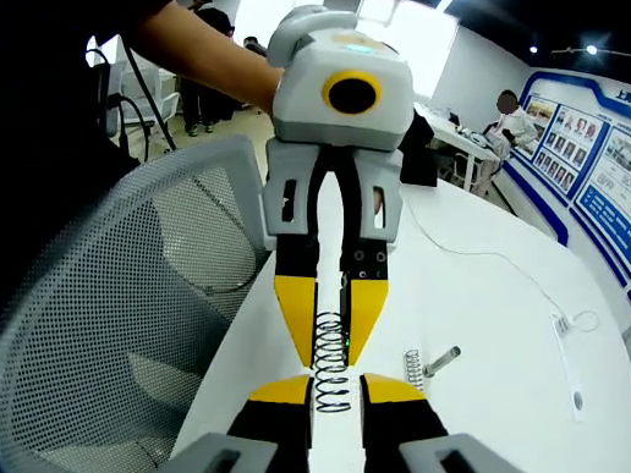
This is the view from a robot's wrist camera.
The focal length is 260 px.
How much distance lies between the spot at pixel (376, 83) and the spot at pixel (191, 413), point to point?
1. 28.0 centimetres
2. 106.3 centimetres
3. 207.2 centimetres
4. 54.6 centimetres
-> 1. 28.0 centimetres
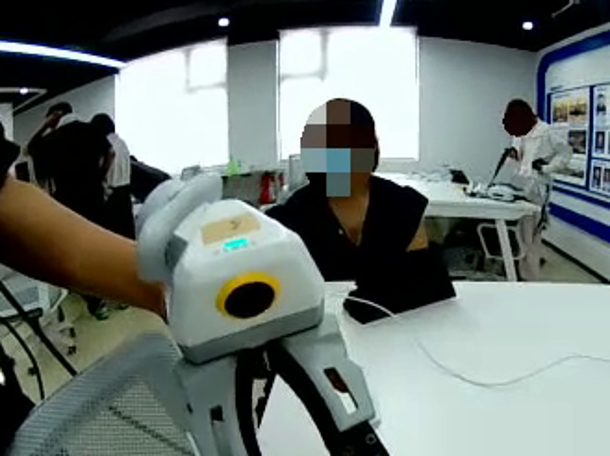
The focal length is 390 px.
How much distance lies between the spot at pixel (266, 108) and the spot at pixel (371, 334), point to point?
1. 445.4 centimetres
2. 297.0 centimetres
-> 1. 445.4 centimetres
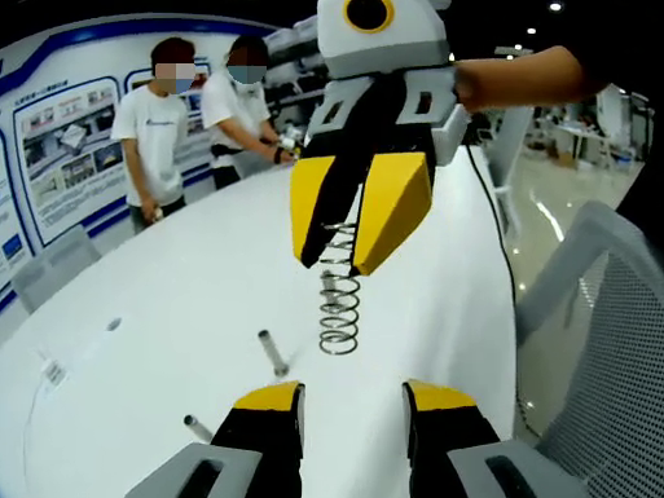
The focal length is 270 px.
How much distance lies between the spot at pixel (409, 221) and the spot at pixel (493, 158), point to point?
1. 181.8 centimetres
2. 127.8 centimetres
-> 2. 127.8 centimetres
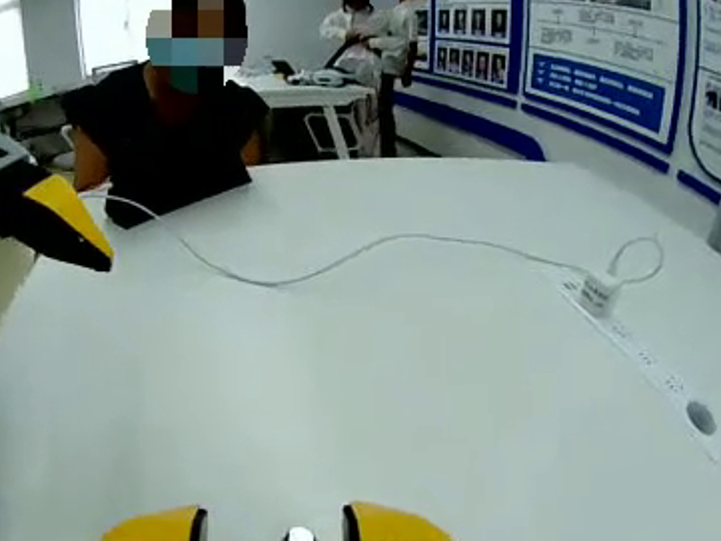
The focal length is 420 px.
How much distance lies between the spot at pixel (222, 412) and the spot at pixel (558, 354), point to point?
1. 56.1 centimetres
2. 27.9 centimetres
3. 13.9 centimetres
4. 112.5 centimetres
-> 2. 27.9 centimetres
